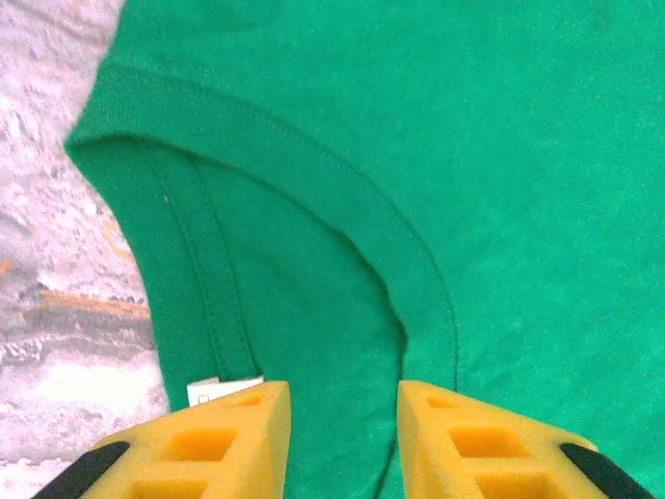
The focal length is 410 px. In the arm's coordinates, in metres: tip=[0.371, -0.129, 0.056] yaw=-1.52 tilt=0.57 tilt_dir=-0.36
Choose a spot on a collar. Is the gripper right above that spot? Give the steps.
Collar: at (343, 229)
Going straight down, the gripper lands at: (312, 367)
Offset right in the image: about 0.009 m
Offset up in the image: about 0.045 m
Image right, in the arm's axes = (cos(yaw), sin(yaw)) = (cos(-1.52), sin(-1.52)) = (0.051, -0.999)
Image up, in the arm's axes = (-sin(yaw), cos(yaw)) = (0.999, 0.051)
Move = offset right * image right + offset up * image up = 0.009 * (0.051, -0.999) + 0.045 * (0.999, 0.051) = (0.045, -0.007) m
Goal = tip + move = (0.371, -0.129) + (0.045, -0.007) = (0.416, -0.136) m
Length of the move = sqrt(0.045^2 + (-0.007)^2) = 0.046 m
Lined up (within 0.02 m)? 0.046 >= 0.02, so no
